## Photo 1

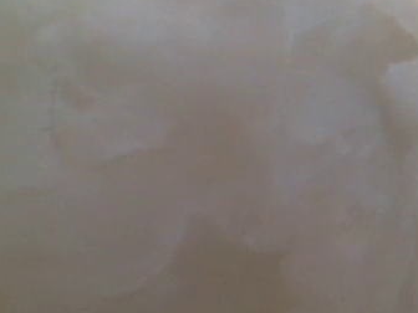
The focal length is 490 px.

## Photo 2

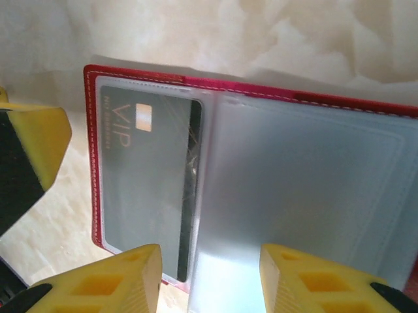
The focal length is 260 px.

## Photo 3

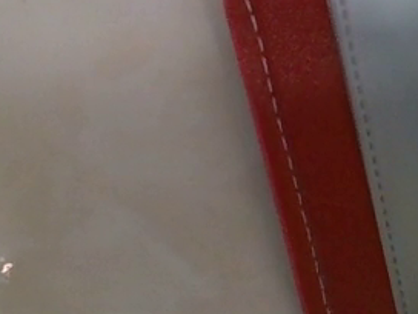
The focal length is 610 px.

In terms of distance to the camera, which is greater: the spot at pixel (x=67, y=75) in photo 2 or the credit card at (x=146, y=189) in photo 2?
The spot at pixel (x=67, y=75) in photo 2 is the more distant one.

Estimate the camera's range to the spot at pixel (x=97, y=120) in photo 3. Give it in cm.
The camera is 9.0 centimetres from the spot at pixel (x=97, y=120) in photo 3.

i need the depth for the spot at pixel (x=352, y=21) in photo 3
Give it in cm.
Somewhere near 8.7 centimetres.

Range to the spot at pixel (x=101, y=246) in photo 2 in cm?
Close to 15.4 centimetres.

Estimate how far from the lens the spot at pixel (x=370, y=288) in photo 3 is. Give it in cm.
Roughly 9.9 centimetres from the viewpoint.

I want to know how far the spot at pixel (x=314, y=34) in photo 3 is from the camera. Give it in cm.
The depth is 8.8 centimetres.

